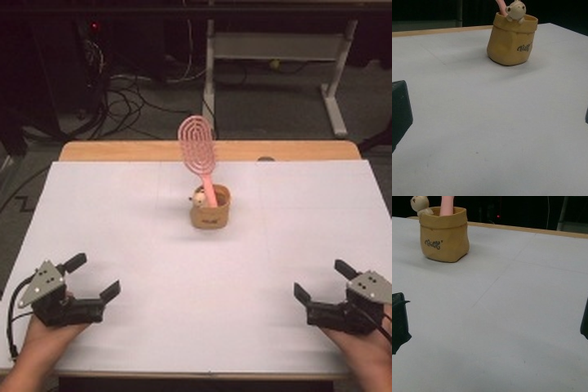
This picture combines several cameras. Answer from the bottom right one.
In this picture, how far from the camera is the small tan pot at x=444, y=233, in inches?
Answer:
The camera is 10.7 inches from the small tan pot at x=444, y=233.
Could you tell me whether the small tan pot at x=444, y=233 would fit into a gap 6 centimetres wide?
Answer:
No
